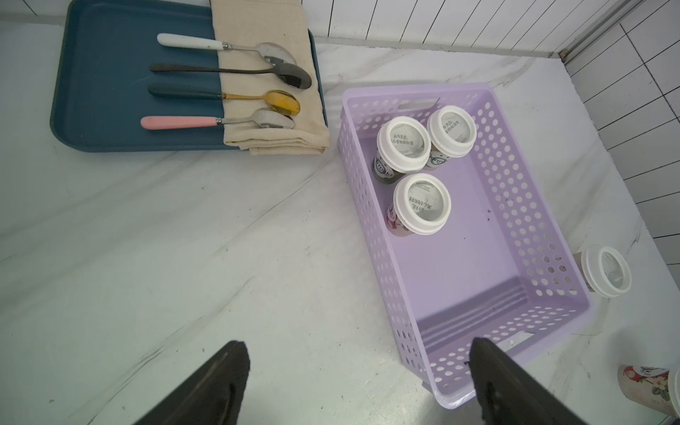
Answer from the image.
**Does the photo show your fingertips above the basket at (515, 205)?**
No.

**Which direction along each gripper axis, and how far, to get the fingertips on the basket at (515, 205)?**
Right by 25.2 centimeters; down by 6.6 centimeters; forward by 26.6 centimeters.

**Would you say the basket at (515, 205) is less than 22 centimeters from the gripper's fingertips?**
No.

